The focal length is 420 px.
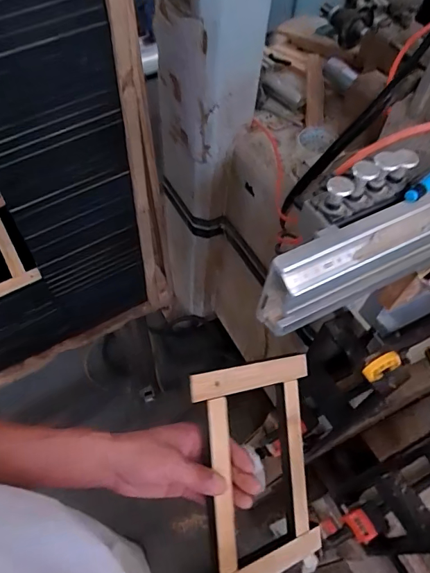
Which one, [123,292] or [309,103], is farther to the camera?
[309,103]

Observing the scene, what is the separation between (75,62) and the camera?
1.508 feet

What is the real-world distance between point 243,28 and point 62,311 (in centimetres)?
64.1

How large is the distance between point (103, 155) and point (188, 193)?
1.944ft

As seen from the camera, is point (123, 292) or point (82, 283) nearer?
point (82, 283)

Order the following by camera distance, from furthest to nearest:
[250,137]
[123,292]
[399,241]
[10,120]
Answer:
[250,137], [123,292], [10,120], [399,241]

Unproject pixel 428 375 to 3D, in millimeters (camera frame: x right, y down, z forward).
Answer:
(499, 215, 1067)

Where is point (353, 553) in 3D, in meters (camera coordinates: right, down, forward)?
(0.286, 0.573, 0.921)

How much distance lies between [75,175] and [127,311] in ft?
1.376

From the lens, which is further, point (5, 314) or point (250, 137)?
point (250, 137)

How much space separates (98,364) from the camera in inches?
65.64

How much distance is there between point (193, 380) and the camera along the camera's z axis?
41.9 cm

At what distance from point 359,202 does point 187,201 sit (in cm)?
87.4

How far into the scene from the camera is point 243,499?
0.439 metres

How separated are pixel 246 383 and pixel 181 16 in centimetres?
72.0

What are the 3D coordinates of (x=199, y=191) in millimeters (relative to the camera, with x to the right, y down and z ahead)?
(-53, -254, 1140)

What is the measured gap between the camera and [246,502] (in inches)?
17.26

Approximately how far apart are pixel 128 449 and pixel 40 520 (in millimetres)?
108

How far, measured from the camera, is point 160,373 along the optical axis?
166.0cm

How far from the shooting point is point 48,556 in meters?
0.287

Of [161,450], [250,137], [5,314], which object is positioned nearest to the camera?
[161,450]

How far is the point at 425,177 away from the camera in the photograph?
0.364 meters

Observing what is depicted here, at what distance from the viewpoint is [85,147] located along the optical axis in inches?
21.72
